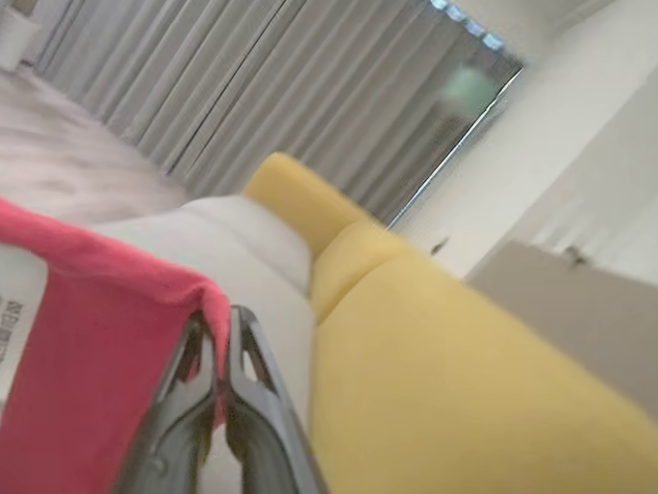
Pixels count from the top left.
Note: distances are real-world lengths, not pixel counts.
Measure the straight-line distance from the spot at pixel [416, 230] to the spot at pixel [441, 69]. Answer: Looks like 53 in.
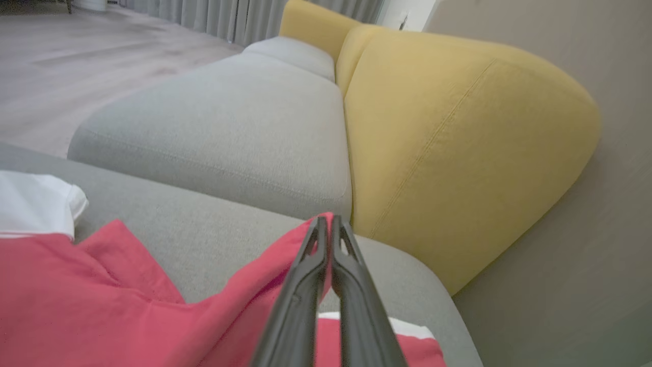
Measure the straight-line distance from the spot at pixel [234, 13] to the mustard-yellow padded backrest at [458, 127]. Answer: Looks like 137 in.
